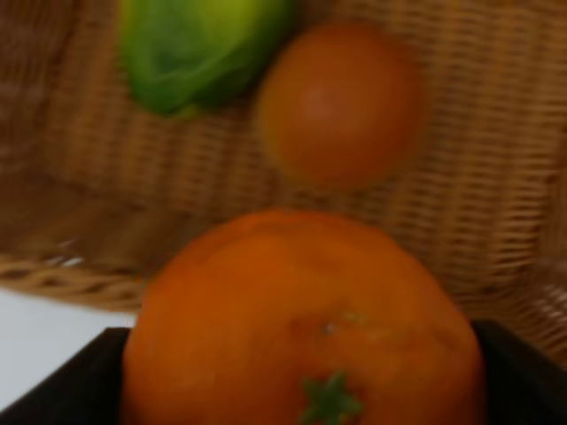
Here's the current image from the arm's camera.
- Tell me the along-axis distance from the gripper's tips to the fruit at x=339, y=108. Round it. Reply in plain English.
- Along the gripper's pointing direction, the fruit at x=339, y=108 lies ahead of the fingertips by 9 centimeters.
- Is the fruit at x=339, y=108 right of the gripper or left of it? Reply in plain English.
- The fruit at x=339, y=108 lies to the gripper's right.
